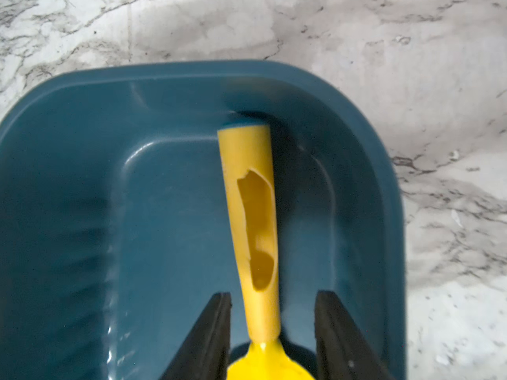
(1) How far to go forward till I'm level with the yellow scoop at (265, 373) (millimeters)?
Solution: 14 millimeters
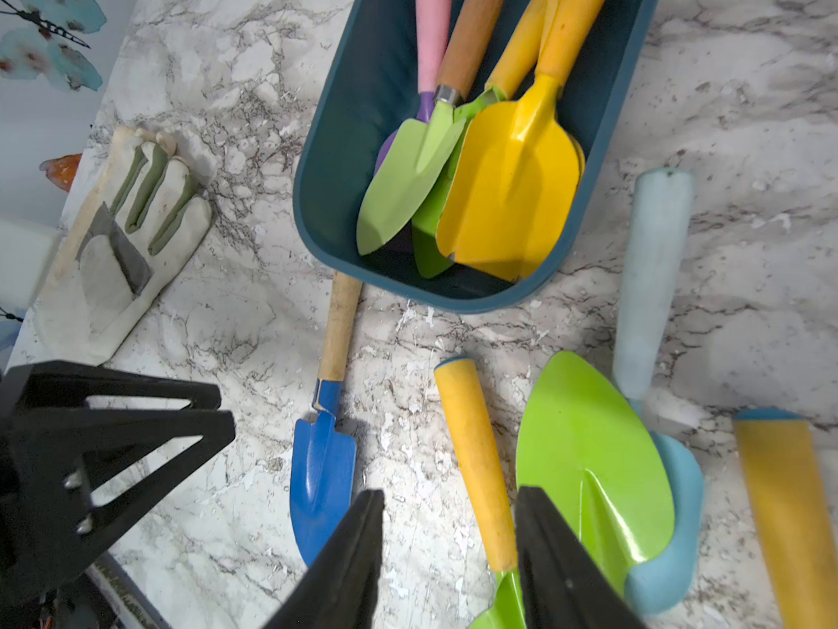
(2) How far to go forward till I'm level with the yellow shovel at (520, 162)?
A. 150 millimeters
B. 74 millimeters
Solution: A
